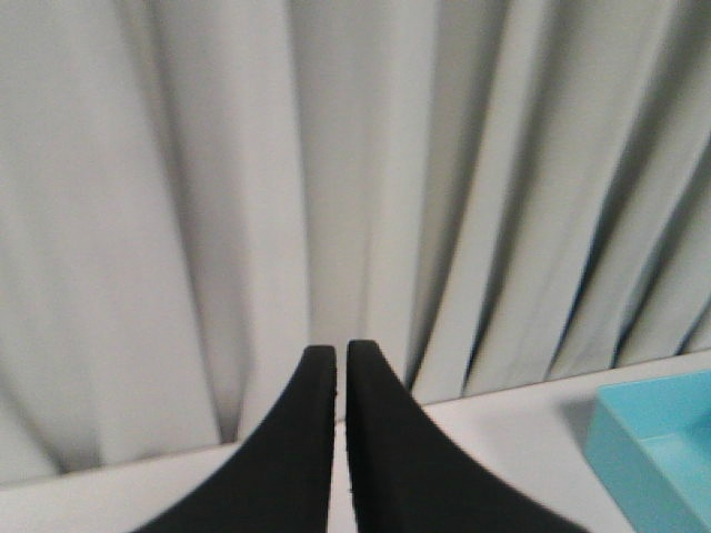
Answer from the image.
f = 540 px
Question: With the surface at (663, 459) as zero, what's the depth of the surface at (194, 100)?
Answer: roughly -23.4 cm

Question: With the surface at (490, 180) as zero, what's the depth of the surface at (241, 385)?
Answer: roughly 8.6 cm

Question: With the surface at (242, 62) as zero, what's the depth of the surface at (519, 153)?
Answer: roughly 15.2 cm

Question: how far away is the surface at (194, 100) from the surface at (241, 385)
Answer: roughly 31.1 cm

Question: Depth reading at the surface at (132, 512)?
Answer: roughly 56.8 cm

